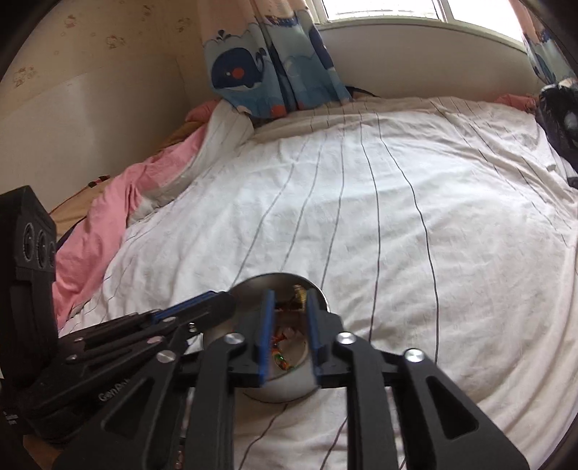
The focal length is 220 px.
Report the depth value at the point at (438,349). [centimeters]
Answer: 12.2 cm.
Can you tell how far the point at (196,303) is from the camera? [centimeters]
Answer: 12.4 cm.
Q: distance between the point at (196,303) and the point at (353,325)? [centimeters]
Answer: 12.2 cm.
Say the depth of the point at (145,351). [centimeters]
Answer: 6.6 cm.
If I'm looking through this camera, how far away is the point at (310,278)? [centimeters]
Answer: 22.7 cm.
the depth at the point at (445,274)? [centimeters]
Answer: 16.4 cm.
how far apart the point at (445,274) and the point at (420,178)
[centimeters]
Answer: 20.6 cm.
